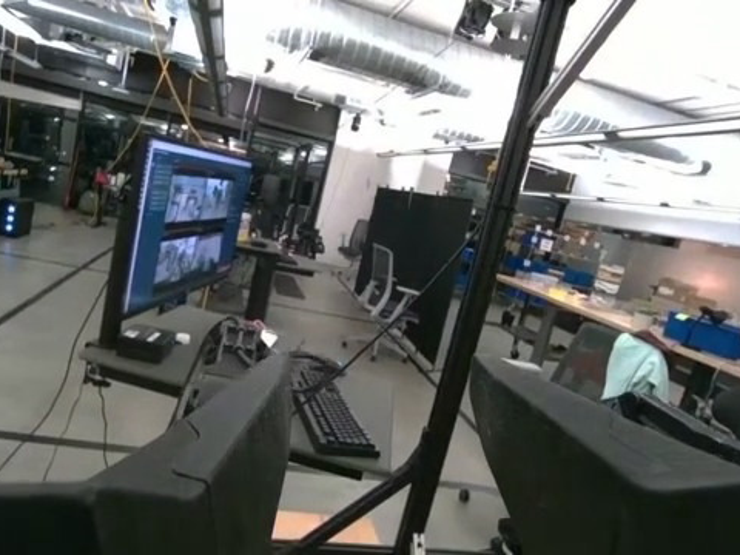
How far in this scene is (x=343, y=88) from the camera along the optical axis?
597.0 cm

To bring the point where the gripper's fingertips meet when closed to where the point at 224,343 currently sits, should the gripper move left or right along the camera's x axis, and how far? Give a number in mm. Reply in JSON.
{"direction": "left", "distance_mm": 170}

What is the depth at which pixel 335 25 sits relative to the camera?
4.724 metres

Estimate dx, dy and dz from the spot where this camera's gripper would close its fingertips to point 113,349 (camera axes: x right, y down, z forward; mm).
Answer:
(-640, 158, 1081)

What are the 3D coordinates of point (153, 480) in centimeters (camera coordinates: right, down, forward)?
(-2.6, 2.4, 5.7)

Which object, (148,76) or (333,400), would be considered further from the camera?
(148,76)

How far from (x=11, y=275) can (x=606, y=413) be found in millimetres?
5995

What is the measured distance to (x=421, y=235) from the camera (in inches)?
214.96

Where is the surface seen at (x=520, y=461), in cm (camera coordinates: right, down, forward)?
(2.5, 3.1, 8.6)

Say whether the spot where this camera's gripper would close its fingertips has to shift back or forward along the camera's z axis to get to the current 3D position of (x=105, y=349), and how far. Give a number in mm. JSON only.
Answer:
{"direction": "forward", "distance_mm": 1082}

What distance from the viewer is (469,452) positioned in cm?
343.6

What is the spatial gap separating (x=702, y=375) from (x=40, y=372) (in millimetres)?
4376

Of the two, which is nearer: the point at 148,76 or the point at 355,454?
the point at 355,454

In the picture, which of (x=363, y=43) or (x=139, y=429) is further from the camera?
(x=363, y=43)

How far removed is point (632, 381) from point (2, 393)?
133.84 inches

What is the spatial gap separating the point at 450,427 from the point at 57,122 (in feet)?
21.702

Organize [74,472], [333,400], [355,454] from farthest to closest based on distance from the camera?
1. [74,472]
2. [333,400]
3. [355,454]

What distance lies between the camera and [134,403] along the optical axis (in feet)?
9.787

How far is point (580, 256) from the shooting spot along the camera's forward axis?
5.843 m

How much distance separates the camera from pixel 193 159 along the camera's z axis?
1283mm

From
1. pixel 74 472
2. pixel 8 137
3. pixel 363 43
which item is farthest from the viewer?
pixel 8 137

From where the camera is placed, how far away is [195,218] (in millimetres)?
1391

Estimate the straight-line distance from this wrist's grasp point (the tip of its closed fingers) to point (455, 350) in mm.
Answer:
739

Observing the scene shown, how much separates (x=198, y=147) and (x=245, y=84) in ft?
16.869

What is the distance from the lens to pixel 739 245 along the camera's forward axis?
209.46 inches

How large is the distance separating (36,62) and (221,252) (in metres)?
5.648

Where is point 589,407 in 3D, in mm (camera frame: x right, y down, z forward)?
(34, 20, 79)
